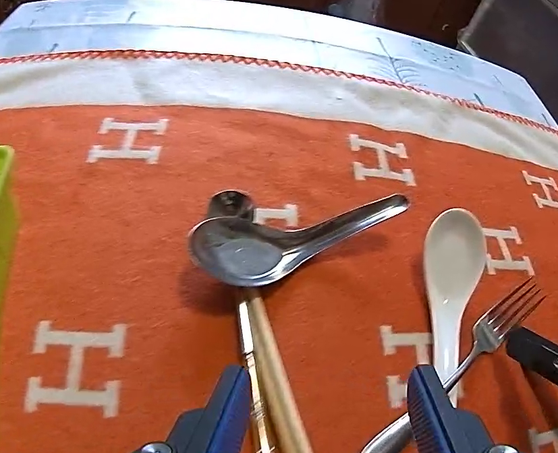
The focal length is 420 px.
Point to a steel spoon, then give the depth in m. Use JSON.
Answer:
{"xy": [258, 249], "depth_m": 0.211}

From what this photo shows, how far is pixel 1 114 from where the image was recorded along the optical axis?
0.254 meters

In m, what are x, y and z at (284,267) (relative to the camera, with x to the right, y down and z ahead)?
(0.003, 0.021, 0.210)

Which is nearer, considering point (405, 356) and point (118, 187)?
point (405, 356)

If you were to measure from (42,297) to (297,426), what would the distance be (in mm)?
140

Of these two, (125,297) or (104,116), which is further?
(104,116)

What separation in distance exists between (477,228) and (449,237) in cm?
2.1

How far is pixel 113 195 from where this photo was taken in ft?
0.751

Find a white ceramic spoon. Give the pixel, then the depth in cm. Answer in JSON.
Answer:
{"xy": [451, 266], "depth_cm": 22.7}

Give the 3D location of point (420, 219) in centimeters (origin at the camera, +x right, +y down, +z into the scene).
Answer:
(9.4, -0.6, 26.5)

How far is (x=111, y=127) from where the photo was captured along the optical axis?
0.261m

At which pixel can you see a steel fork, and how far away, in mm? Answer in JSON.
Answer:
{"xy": [488, 337], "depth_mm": 215}

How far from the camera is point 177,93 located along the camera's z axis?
0.294 metres

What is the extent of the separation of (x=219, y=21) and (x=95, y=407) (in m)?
0.367

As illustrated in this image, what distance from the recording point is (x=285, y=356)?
19.2cm

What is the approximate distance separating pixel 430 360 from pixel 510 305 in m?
0.079

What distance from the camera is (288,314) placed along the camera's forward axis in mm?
206

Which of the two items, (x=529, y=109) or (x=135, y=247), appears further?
(x=529, y=109)

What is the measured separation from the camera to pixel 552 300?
248mm

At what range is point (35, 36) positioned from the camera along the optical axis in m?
0.328
